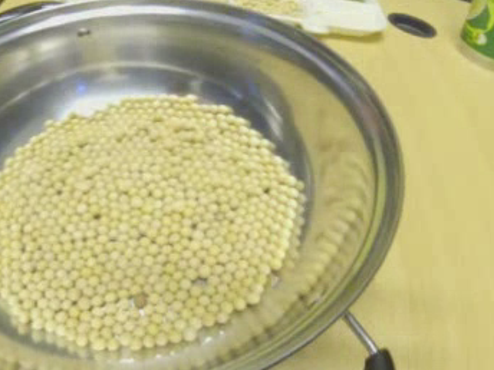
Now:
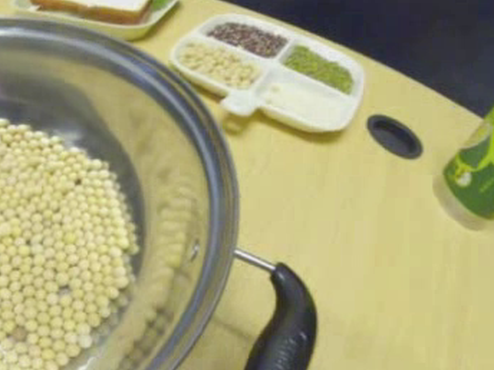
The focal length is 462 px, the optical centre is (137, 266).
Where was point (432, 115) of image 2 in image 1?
[421, 3]
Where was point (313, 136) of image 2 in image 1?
[367, 38]
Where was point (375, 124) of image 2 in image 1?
[393, 19]
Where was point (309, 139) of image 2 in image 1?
[365, 41]
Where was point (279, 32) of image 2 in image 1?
out of view
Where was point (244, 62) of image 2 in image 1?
out of view
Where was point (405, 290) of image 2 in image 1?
[493, 121]
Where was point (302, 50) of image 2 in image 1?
out of view
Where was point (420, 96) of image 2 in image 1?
out of view
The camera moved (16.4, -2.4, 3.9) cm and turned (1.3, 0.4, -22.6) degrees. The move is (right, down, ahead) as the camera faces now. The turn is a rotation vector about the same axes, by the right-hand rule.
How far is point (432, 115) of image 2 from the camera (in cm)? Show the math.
In image 1: (421, 3)
Lens distortion: too large to triangulate
Depth by eye ≈ 37.4 cm
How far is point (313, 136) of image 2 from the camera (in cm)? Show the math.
In image 1: (367, 38)
Lens distortion: too large to triangulate
Depth by eye ≈ 32.5 cm
